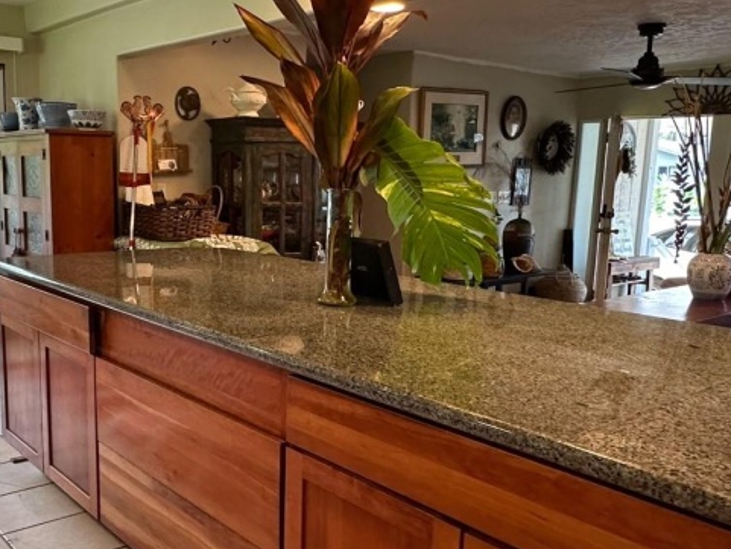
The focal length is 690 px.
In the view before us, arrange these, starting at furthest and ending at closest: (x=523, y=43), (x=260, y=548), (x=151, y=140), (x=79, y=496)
(x=523, y=43)
(x=151, y=140)
(x=79, y=496)
(x=260, y=548)

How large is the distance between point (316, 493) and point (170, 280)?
3.61 ft

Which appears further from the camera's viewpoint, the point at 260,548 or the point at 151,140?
the point at 151,140

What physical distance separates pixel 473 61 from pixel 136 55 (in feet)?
9.92

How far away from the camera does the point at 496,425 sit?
1.08 m

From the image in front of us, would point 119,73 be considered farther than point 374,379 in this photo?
Yes

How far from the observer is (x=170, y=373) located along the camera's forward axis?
73.1 inches

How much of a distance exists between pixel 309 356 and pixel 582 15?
11.3ft

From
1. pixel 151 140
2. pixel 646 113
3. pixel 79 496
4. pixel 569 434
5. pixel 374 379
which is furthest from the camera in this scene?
pixel 646 113

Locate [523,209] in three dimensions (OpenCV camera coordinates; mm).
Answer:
(1475, -630, 6682)

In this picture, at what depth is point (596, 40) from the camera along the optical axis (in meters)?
4.87

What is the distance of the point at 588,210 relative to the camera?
7.15 m

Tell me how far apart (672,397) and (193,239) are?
3.00 metres

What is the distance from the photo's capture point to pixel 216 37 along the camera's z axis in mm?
3242

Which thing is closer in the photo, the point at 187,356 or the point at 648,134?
the point at 187,356

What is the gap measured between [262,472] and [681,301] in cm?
260

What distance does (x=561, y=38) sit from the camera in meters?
4.82

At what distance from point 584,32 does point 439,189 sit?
11.2ft

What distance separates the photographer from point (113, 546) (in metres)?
2.34

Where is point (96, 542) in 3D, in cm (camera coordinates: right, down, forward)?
(-93, 92, 236)

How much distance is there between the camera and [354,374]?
1.30 meters

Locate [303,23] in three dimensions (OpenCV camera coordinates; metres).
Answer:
(-0.16, -0.65, 1.75)

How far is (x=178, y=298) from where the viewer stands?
1994 mm
